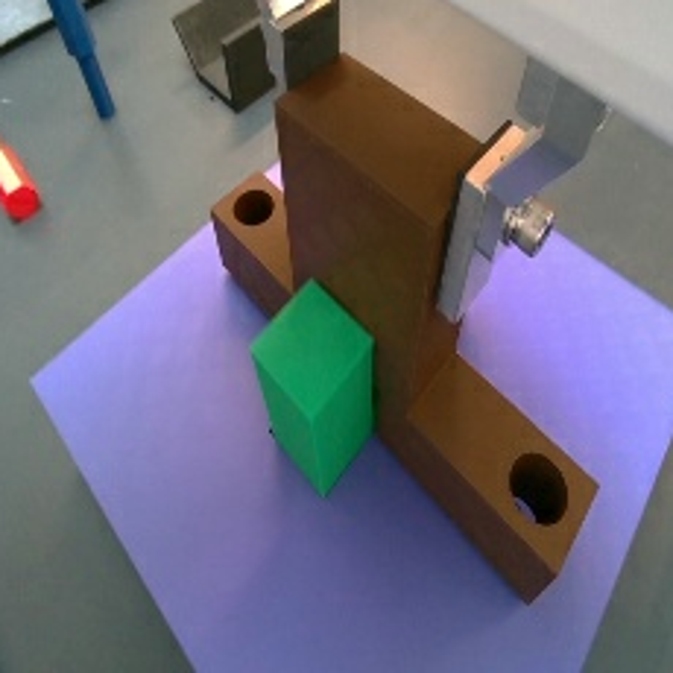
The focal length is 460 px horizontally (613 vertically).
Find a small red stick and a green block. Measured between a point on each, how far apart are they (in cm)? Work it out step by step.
Small red stick: at (7, 174), depth ~ 33.5 cm
Green block: at (314, 381), depth ~ 15.0 cm
Difference in the image plane ~ 25.7 cm
Depth difference = 33.5 - 15.0 = 18.5 cm
Straight-line distance = sqrt(difference in the image plane**2 + depth difference**2) = sqrt(25.7**2 + 18.5**2) = 31.7 cm
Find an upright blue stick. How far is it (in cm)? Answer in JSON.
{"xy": [77, 36], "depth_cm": 35.1}
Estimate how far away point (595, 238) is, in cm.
32.1
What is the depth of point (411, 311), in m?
0.14
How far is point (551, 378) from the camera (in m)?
0.21
